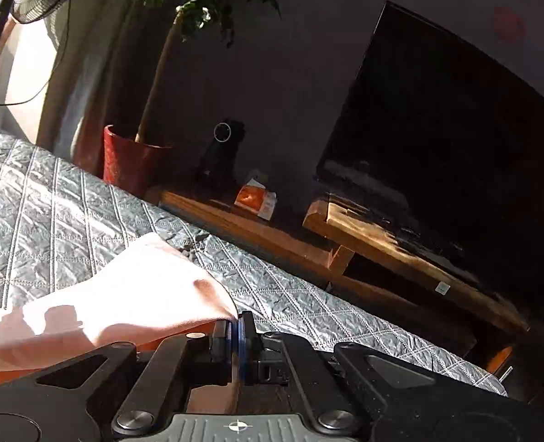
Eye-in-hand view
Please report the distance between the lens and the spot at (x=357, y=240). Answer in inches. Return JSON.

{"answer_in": 36.1}

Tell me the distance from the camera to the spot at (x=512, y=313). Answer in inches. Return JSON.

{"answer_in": 36.5}

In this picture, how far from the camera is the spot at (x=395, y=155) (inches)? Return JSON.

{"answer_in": 38.8}

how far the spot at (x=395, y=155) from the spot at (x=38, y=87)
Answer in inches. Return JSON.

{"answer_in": 49.1}

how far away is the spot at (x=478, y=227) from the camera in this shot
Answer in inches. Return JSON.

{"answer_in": 38.9}

